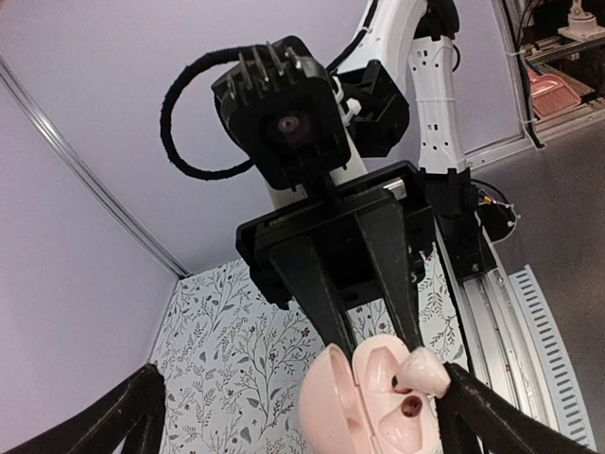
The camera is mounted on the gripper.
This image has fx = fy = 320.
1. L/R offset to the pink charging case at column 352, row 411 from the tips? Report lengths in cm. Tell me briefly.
Best guess: 1.6 centimetres right.
